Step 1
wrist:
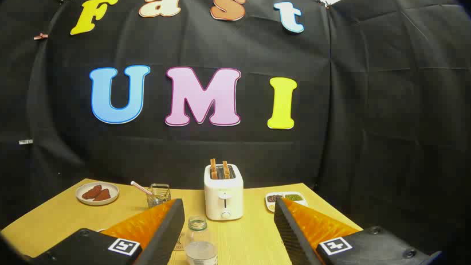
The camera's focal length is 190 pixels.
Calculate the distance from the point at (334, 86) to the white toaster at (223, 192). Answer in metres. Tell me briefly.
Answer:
It's about 0.983 m.
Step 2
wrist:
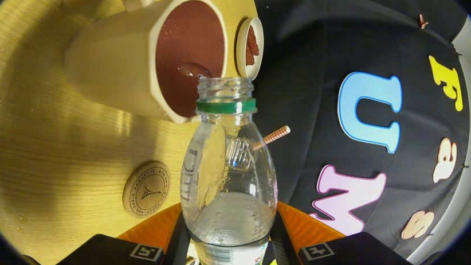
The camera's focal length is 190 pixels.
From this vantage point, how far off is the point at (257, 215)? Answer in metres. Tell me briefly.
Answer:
The camera is 0.096 m from the point at (257, 215).
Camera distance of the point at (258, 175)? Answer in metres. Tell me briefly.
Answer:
Somewhere near 0.095 m.
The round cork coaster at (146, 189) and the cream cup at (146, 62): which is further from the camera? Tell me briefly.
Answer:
The round cork coaster lies farther out.
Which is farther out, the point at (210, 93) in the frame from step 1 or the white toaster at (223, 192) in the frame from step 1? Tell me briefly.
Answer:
I think the point at (210, 93) in the frame from step 1.
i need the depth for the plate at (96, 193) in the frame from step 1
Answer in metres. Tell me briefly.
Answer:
Maybe 0.599 m.
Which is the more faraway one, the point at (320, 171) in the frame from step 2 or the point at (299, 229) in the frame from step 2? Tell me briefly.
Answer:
I'd go with the point at (320, 171) in the frame from step 2.
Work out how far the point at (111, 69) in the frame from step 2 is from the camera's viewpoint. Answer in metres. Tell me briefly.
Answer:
0.067 m.
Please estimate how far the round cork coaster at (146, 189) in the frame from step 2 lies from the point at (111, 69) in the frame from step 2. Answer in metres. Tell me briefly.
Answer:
approx 0.208 m
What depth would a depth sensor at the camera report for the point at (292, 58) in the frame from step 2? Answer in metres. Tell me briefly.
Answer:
Close to 0.671 m.
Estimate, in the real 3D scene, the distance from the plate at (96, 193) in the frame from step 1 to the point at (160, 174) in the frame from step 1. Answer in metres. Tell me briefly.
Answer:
They're about 0.347 m apart.
